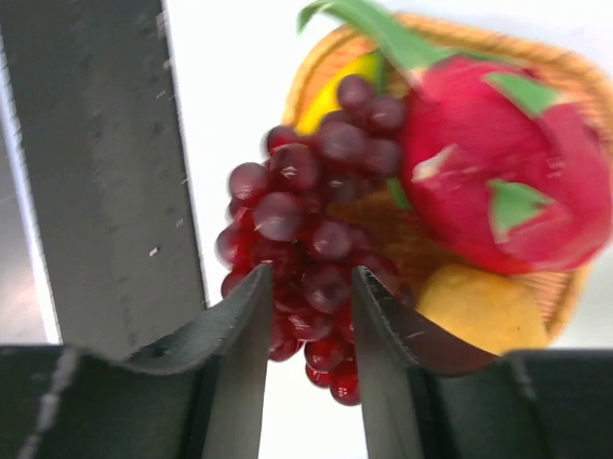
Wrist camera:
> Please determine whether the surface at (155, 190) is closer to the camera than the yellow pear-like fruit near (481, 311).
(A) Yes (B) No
(B) No
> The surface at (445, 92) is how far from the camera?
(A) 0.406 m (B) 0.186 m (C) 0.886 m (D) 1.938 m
(B) 0.186 m
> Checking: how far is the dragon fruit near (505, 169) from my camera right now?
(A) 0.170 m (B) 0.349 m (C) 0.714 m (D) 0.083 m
(A) 0.170 m
